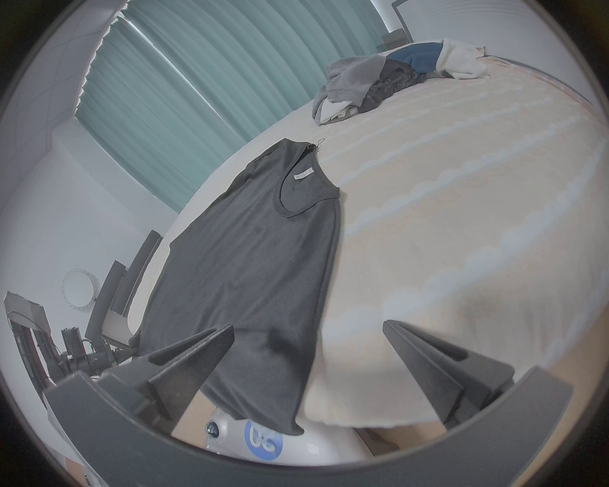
Please give distance of the surface at (x=248, y=247) from the surface at (x=313, y=192). [cm]
10.8 centimeters.
Estimate the real-world distance between the surface at (x=409, y=320) and the surface at (x=172, y=189). [cm]
272.5 centimeters.
Say which is more distant from the camera: the surface at (x=172, y=189) or the surface at (x=409, y=320).
The surface at (x=172, y=189).
please estimate depth for the surface at (x=393, y=177)
[cm]
14.5 centimeters.
camera to the surface at (x=185, y=168) distance pls
[cm]
162.9 centimeters.
